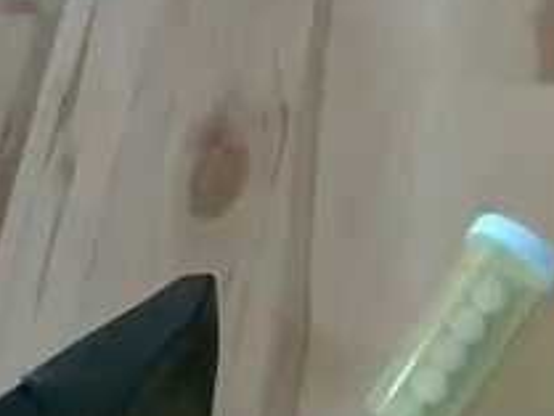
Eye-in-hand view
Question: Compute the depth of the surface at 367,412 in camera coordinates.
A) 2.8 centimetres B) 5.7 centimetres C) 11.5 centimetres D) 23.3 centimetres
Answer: D) 23.3 centimetres

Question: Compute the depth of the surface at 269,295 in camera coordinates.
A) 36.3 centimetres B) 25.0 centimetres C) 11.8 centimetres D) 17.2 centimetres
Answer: B) 25.0 centimetres

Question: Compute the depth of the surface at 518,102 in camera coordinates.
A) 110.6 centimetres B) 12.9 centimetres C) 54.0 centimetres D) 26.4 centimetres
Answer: D) 26.4 centimetres

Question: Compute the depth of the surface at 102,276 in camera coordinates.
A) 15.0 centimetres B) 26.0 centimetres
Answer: B) 26.0 centimetres

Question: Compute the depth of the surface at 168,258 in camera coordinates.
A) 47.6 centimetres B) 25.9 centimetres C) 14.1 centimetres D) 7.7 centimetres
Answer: B) 25.9 centimetres

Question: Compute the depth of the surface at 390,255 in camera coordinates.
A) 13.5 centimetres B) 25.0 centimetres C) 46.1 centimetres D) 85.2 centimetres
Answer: B) 25.0 centimetres

